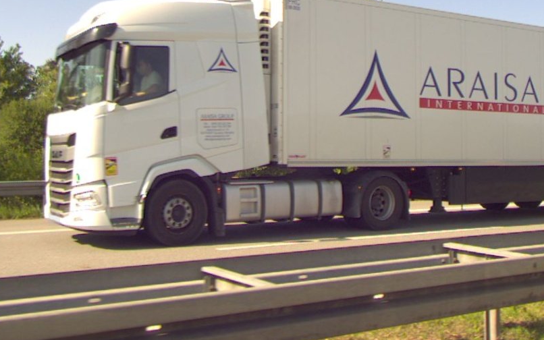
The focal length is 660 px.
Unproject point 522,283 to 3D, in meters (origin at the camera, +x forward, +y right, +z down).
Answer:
(4.43, 1.64, 0.71)

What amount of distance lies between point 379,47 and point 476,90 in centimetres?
260

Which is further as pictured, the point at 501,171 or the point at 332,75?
the point at 501,171

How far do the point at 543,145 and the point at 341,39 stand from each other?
572cm

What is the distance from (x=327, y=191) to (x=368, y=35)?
2.80 meters

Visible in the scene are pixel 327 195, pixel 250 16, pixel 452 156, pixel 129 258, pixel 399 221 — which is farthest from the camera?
pixel 399 221

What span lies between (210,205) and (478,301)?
651cm

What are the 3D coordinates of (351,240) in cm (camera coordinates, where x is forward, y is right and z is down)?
(1103, 131, 110)

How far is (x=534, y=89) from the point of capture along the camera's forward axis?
560 inches

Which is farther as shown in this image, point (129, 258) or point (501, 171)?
point (501, 171)

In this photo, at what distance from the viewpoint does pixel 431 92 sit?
12.7 m

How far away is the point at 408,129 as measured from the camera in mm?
12397

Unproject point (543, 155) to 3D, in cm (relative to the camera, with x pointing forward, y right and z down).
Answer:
(1448, 585, -32)

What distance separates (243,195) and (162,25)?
10.7ft

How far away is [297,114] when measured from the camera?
11.1 m

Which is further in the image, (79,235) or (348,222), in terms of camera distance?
(348,222)

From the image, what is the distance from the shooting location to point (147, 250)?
10.3 m

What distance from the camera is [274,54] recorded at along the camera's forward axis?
10838 mm

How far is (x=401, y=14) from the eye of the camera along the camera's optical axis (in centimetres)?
1226

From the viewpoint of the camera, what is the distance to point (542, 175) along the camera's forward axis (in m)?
14.5

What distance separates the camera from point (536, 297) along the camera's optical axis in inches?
174

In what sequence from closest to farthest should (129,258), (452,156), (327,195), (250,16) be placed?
(129,258) < (250,16) < (327,195) < (452,156)

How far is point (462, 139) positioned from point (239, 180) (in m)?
5.01
